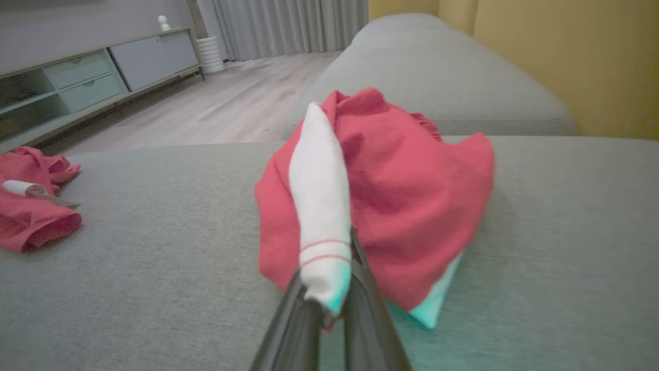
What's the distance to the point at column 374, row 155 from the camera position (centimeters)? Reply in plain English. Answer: Measured from the camera, the point at column 374, row 155 is 16.9 centimeters away.
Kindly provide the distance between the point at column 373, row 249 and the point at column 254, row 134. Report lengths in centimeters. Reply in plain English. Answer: In the real scene, the point at column 373, row 249 and the point at column 254, row 134 are separated by 135.7 centimeters, point to point.
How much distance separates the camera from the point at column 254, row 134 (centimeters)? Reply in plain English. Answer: Relative to the camera, the point at column 254, row 134 sits at a depth of 135.3 centimeters.
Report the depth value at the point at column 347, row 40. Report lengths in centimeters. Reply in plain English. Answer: The range from the camera to the point at column 347, row 40 is 306.2 centimeters.
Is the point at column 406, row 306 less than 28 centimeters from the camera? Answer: Yes
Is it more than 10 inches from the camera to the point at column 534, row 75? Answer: Yes
